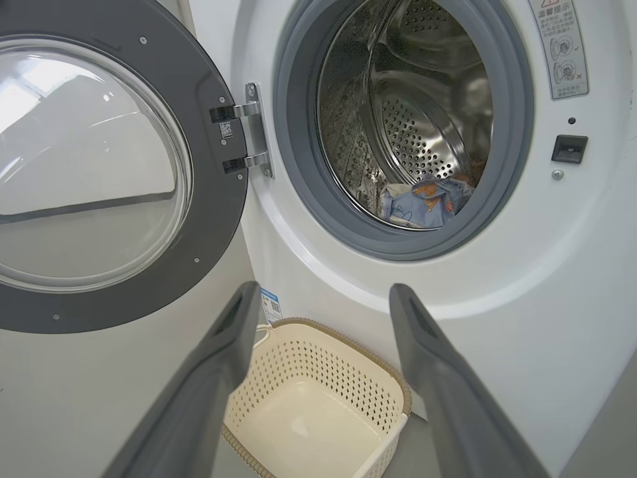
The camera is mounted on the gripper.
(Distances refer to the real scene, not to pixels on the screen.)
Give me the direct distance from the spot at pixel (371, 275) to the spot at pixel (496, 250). About 6.9 in.
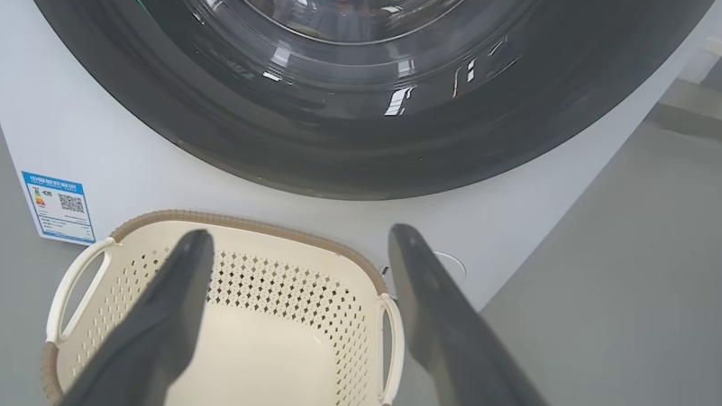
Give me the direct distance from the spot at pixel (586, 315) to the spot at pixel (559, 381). About 5.4 in.
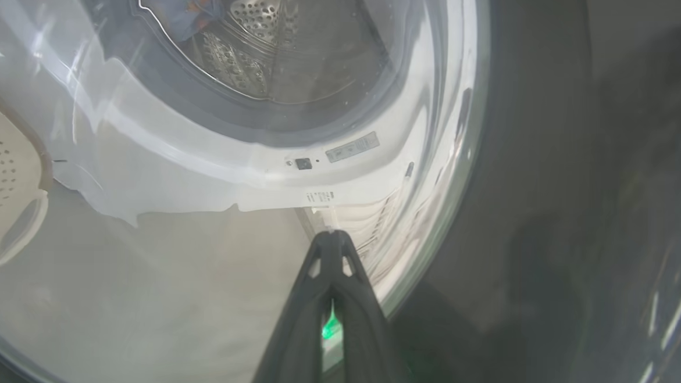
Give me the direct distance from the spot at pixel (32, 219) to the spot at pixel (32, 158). About 3.1 in.
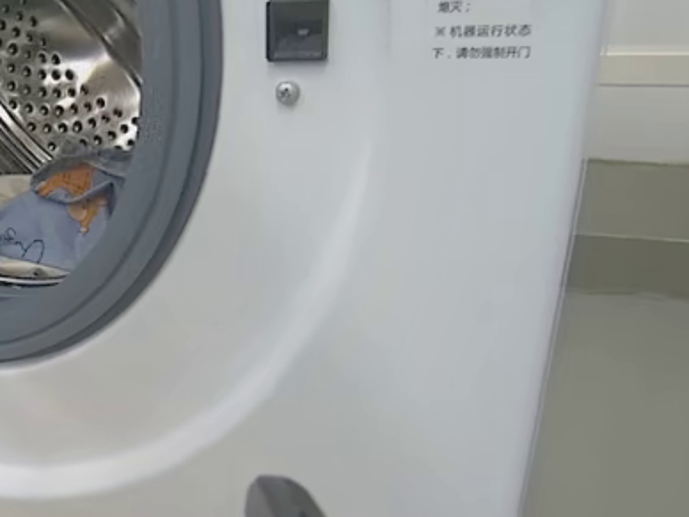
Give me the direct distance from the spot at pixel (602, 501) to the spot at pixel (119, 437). About 19.7 in.
